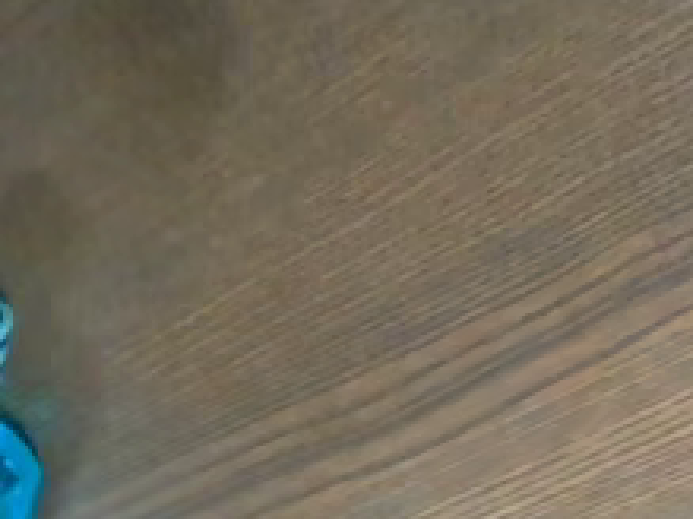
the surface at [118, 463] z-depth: 0.343 meters
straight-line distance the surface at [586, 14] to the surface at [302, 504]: 0.170 meters
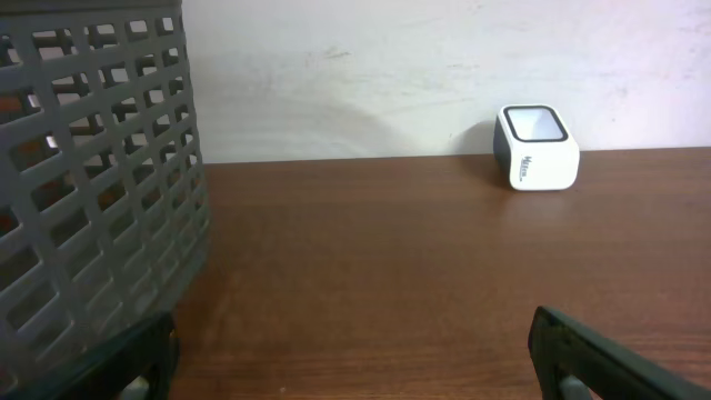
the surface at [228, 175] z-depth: 0.597 meters
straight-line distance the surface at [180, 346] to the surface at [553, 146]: 0.484 meters
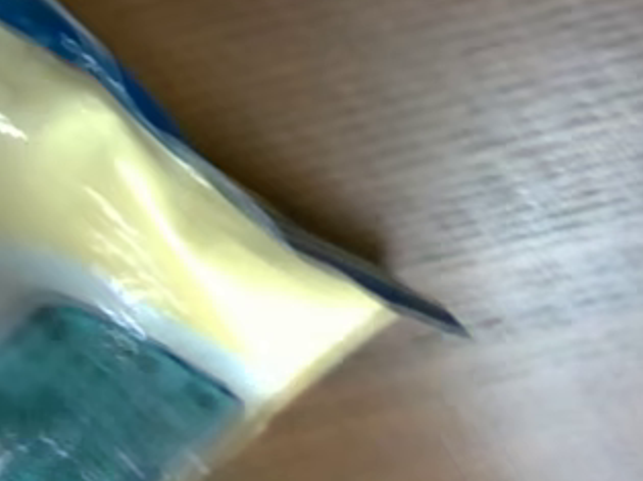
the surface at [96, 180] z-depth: 0.079 meters
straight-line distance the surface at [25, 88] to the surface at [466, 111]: 0.054 meters
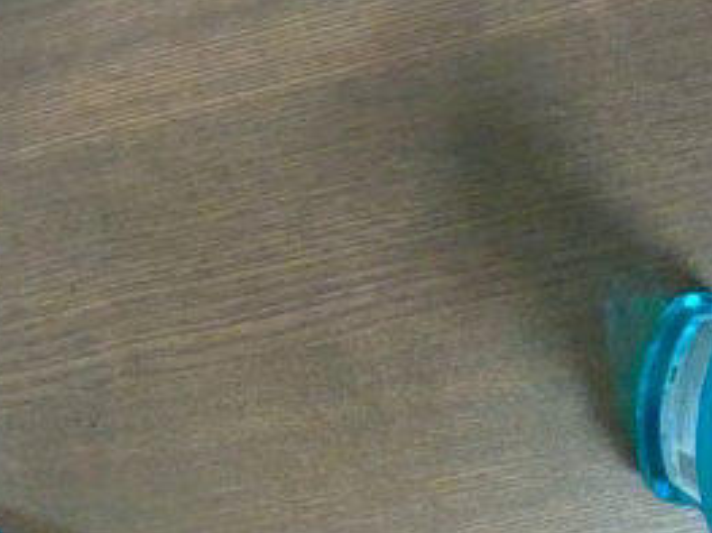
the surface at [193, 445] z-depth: 0.362 meters
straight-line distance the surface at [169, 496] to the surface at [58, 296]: 0.096 meters
